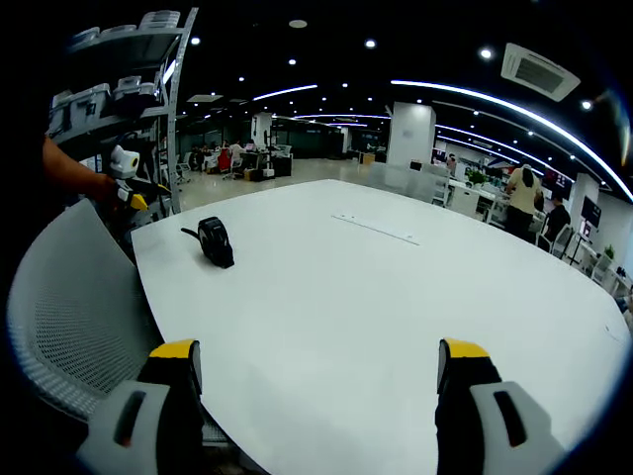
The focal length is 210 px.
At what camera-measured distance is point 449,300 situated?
0.332 m

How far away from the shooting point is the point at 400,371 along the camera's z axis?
0.691ft

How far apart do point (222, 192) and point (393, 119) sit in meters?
4.593

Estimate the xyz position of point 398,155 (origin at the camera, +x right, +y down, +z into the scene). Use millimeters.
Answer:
(2082, -2336, 4895)

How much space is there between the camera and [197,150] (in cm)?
498.6

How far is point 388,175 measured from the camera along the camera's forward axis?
129.5 cm

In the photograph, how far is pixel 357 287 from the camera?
0.363m

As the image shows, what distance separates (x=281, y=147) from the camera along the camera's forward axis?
509.7 cm

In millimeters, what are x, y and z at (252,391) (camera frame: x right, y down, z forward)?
(-73, 162, 179)

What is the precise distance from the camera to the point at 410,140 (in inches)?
180.26

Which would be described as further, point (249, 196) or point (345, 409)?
point (249, 196)

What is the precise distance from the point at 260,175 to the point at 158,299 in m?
4.785

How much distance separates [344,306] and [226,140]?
261.07 inches

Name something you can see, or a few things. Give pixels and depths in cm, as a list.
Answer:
- black tape measure (216, 240): 37.1 cm

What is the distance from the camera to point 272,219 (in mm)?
626

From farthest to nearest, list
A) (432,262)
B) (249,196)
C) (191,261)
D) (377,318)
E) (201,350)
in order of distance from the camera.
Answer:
(249,196) → (432,262) → (191,261) → (377,318) → (201,350)

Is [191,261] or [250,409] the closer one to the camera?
[250,409]

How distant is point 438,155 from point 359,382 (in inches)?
274.31
